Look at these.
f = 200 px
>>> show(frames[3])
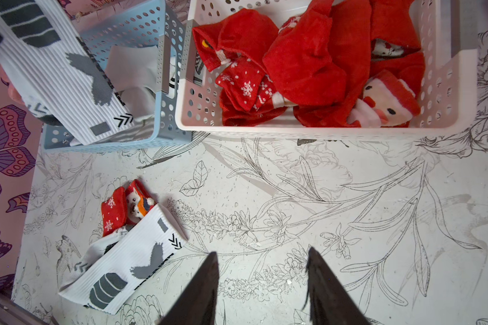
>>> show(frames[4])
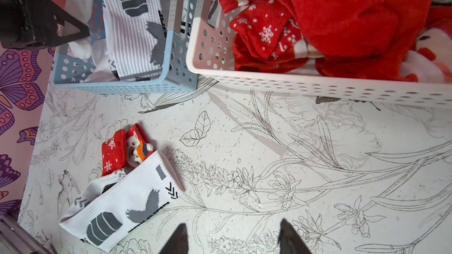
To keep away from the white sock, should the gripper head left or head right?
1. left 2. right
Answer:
2.
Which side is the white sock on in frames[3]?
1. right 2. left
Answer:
2.
